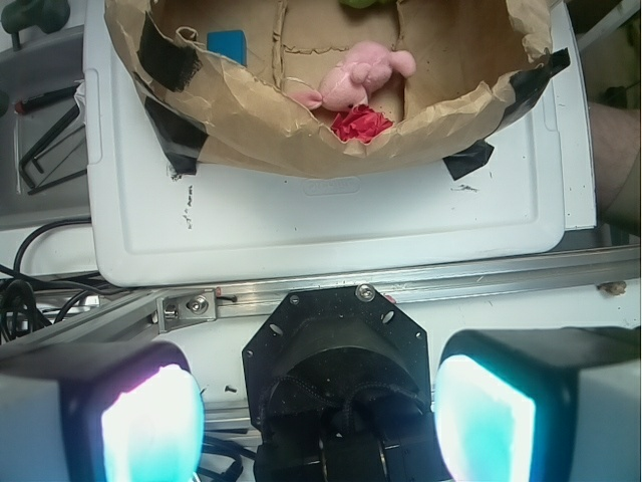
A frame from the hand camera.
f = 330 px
- camera to point (474, 210) distance pls
Give it in cm. No need to be exact.
- 28 cm
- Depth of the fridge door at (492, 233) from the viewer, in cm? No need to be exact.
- I can't find the fridge door in this picture.
- Is a white moulded plastic tray visible? True or false?
- true
